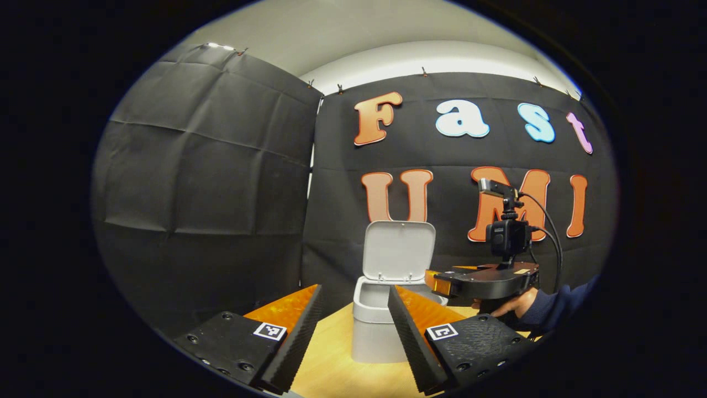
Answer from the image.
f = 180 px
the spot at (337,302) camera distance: 879 mm
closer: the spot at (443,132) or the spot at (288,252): the spot at (443,132)
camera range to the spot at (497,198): 525 mm
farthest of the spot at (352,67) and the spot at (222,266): the spot at (352,67)
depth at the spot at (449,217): 643 mm
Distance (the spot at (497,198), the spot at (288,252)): 1005 mm
